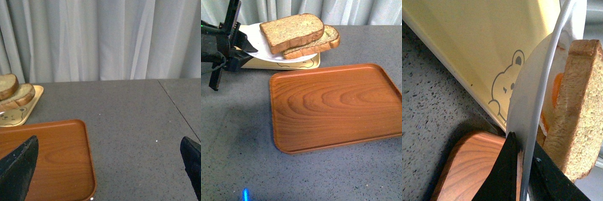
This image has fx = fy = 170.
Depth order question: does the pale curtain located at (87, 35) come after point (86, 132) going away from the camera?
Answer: yes
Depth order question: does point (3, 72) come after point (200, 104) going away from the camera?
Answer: yes
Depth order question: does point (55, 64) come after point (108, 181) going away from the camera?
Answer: yes
